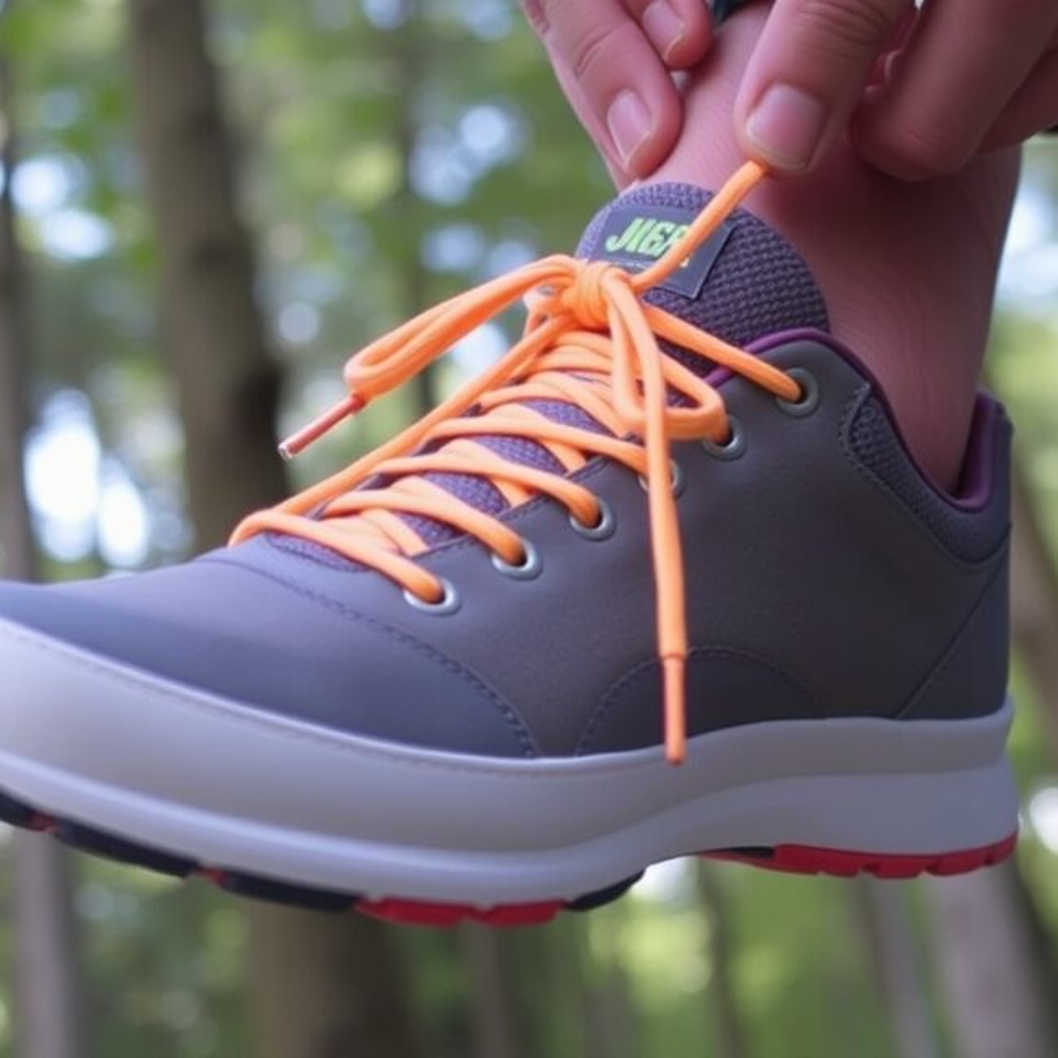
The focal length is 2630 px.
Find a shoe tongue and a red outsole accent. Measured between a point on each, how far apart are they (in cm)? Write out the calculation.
Shoe tongue: pixel (695, 292), depth ≈ 61.9 cm
Red outsole accent: pixel (870, 860), depth ≈ 63.5 cm
Gap in the image plane ≈ 14.2 cm
Depth gap = 63.5 - 61.9 = 1.6 cm
Total distance = √(gap in the image plane² + depth gap²) = √(14.2² + 1.6²) = 14.3 cm
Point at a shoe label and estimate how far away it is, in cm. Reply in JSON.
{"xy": [655, 240], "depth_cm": 62.3}
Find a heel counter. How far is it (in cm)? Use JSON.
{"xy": [988, 612], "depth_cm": 67.6}
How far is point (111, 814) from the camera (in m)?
0.526
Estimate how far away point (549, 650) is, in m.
0.594
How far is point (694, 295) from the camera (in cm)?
62.0
